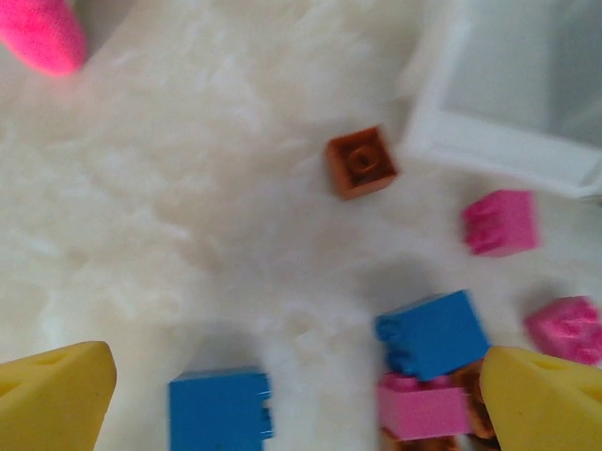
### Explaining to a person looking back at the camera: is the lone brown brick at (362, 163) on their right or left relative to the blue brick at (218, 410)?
left

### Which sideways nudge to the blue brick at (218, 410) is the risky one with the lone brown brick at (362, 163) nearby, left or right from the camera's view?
right

